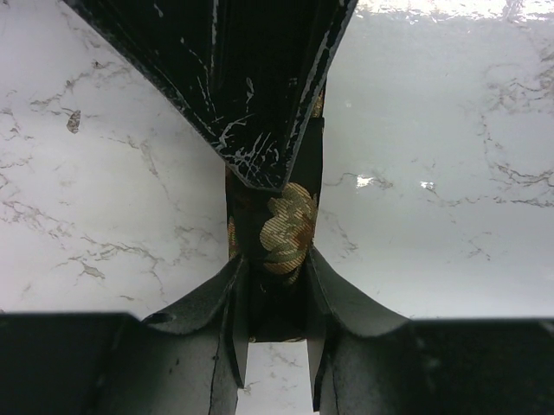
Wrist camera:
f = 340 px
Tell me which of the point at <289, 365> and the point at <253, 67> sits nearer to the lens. The point at <253, 67>.
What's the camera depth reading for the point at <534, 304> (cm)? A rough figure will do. 15 cm.
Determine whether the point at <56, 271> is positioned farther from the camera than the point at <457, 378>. Yep.
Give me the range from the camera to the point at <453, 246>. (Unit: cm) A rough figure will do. 15 cm.
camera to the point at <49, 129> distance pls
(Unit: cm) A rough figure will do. 15 cm.
